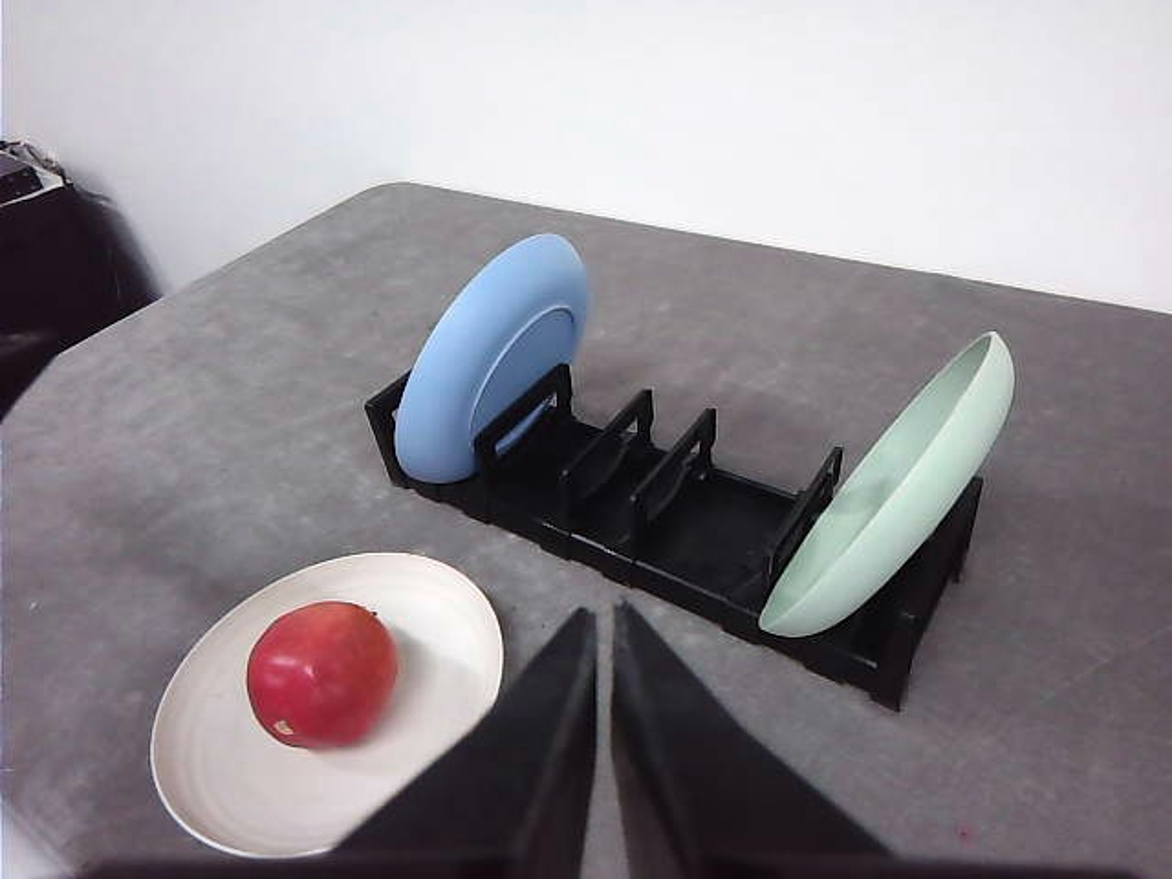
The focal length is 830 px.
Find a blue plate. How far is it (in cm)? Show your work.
Pixel: (515, 325)
Edges: (400, 459), (577, 255)
Apparent size = sqrt((577 - 400)^2 + (459 - 255)^2) = 270 px
Actual size: about 18.5 cm
Distance from the camera = focal length * actual size / apparent size = 830 * 18.5 / 270 = 56.9 cm
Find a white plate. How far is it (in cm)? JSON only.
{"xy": [249, 795], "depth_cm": 45.5}
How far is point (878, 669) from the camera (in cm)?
45.7
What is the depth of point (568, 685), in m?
0.10
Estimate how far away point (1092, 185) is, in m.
0.71
